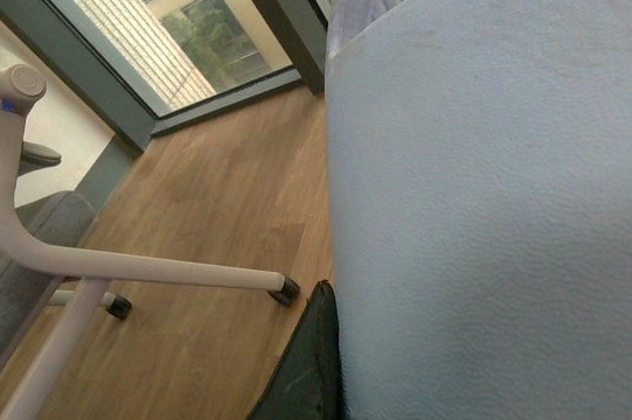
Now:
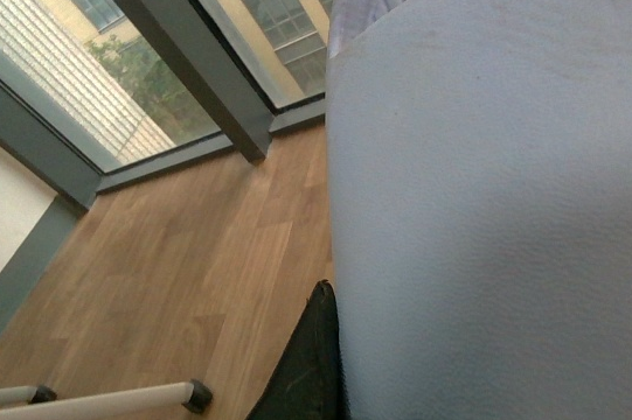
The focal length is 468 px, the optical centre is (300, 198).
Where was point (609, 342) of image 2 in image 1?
on the gripper
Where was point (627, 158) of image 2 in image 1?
moved
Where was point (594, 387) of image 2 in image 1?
on the gripper
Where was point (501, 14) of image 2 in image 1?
on the gripper
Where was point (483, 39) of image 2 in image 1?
on the gripper
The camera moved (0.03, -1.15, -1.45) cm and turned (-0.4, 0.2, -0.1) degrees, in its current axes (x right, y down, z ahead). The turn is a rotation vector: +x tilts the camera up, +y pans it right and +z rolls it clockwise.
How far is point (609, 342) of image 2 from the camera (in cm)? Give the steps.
Same point in image 1: it moves with the camera, so can't triangulate
Depth by eye ~ 6.3 cm
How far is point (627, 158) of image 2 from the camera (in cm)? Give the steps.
Same point in image 1: it moved, so can't triangulate
Depth by eye ~ 7.0 cm
